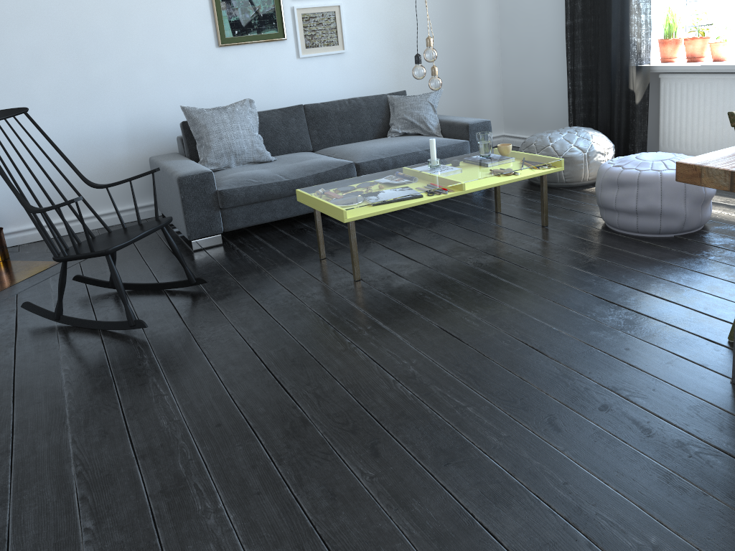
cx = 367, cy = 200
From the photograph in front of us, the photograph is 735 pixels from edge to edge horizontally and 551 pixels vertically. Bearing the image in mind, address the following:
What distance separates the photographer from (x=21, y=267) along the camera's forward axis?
393 centimetres

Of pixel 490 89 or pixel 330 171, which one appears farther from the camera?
pixel 490 89

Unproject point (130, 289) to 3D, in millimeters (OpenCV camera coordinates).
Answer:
(-1251, 473, 3344)

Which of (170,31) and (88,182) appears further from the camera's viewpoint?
(170,31)

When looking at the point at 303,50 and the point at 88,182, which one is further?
the point at 303,50

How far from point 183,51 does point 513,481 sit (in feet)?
13.2

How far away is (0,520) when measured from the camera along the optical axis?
172 cm

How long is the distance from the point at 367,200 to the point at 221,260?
292 inches

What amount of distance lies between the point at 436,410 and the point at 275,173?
95.7 inches

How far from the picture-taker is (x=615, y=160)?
11.9ft

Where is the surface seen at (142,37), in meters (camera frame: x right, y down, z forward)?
(-1.64, -1.19, 4.61)

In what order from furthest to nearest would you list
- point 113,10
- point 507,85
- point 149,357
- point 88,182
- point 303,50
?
point 507,85 > point 303,50 > point 113,10 > point 88,182 > point 149,357

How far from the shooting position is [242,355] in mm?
2515

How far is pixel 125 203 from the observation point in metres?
4.76

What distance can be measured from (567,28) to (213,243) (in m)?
3.32

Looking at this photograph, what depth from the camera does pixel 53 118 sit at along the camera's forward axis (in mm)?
4430

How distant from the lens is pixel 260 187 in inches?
157

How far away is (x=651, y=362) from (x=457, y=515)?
99cm

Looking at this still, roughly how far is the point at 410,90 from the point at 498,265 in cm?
290

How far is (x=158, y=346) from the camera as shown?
267 cm

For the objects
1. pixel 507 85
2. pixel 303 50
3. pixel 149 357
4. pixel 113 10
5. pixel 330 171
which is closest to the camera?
pixel 149 357

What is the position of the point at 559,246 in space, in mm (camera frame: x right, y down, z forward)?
(1023, 247, 3368)

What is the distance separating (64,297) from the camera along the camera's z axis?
3347 millimetres
